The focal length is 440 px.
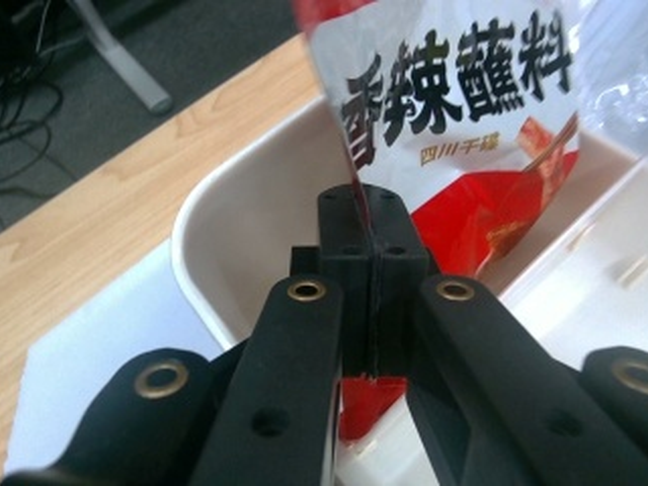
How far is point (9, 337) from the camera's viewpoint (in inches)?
9.08

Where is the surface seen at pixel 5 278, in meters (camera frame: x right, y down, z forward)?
(-0.182, 0.020, 0.251)

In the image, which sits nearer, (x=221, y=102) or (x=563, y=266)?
(x=563, y=266)

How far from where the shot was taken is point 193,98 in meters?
1.259

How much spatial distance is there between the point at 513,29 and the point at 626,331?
12.6cm

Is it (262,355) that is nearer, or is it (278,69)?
(262,355)

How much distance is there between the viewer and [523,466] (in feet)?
0.158

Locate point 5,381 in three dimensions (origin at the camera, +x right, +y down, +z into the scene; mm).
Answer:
(-158, 69, 218)

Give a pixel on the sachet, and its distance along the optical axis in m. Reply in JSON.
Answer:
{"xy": [466, 112], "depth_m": 0.128}

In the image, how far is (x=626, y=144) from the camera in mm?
222

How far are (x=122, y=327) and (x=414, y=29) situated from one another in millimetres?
179

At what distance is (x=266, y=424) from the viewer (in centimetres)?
5.4

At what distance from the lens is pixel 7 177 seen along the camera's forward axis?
1199mm

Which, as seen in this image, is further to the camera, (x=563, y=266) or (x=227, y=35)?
(x=227, y=35)

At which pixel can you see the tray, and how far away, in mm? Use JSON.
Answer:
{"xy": [233, 233], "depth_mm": 125}

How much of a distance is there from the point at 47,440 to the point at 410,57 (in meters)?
0.203

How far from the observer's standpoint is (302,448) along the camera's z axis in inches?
1.95

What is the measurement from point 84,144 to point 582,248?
1.328m

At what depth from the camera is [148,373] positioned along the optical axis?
63mm
